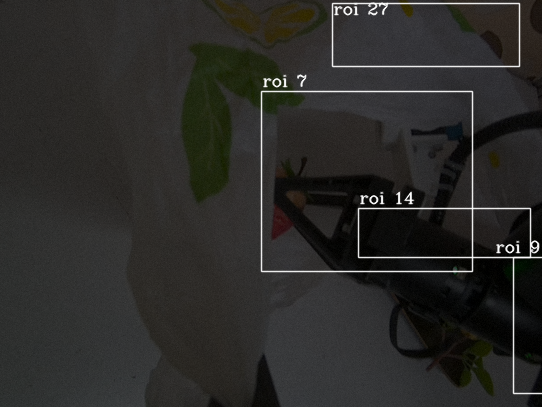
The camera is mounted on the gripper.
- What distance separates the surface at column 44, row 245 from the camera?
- Around 0.257 meters.
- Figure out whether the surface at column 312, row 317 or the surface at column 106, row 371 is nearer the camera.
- It looks like the surface at column 106, row 371 is nearer.
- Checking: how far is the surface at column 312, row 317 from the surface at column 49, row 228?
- I'd say 0.292 meters.
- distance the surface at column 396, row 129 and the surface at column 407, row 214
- 0.068 meters or so.
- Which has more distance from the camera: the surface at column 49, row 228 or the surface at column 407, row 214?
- The surface at column 49, row 228, it's more distant.
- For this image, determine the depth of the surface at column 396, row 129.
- The depth is 0.230 meters.
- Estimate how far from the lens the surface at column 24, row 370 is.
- 0.235 meters, roughly.
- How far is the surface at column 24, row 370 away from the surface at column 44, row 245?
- Somewhere around 0.096 meters.
